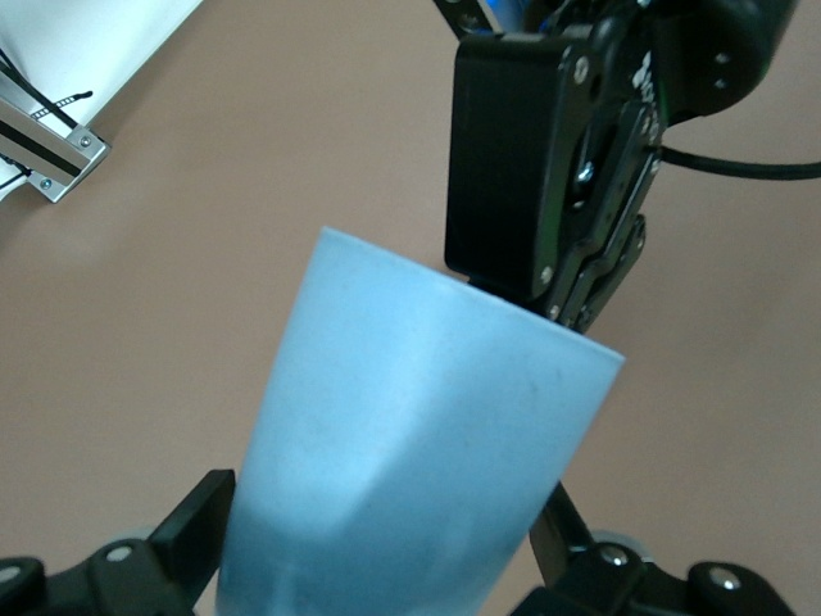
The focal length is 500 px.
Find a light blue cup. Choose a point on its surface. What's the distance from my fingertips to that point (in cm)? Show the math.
Where the fingertips would meet: at (383, 501), depth ≈ 16.4 cm
Light blue cup: at (426, 416), depth ≈ 9.6 cm
Ahead = object depth - fingertip depth = 9.6 - 16.4 = -6.8 cm
Right of the fingertips ≈ 1.3 cm
Down from the fingertips ≈ -4.2 cm
Straight-line distance = sqrt(ahead^2 + right^2 + down^2) = sqrt((-6.8)^2 + 1.3^2 + (-4.2)^2) = 8.1 cm
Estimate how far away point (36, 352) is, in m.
0.496
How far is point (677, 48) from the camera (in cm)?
15.3
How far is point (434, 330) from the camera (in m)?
0.092
